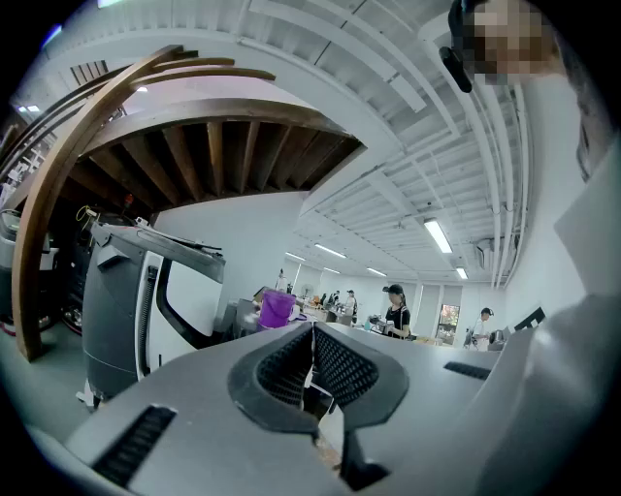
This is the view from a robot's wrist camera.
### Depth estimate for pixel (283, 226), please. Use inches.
82.4 in

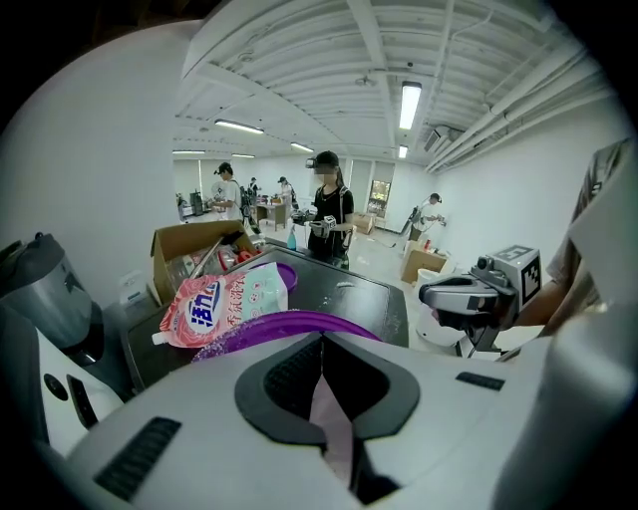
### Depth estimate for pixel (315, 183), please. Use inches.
185.2 in

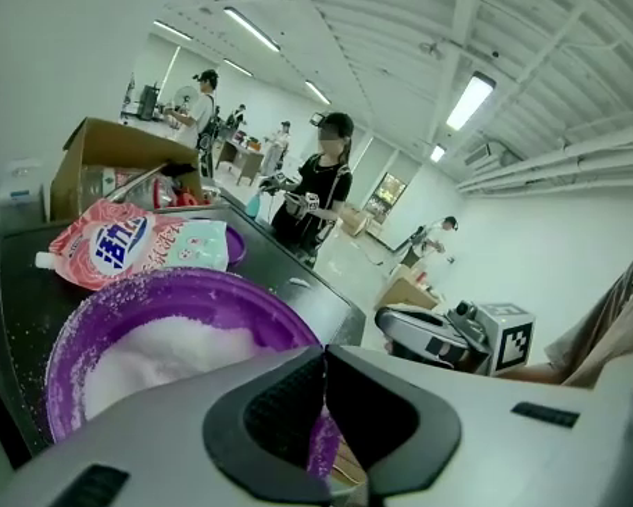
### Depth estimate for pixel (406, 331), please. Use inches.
8.2 in

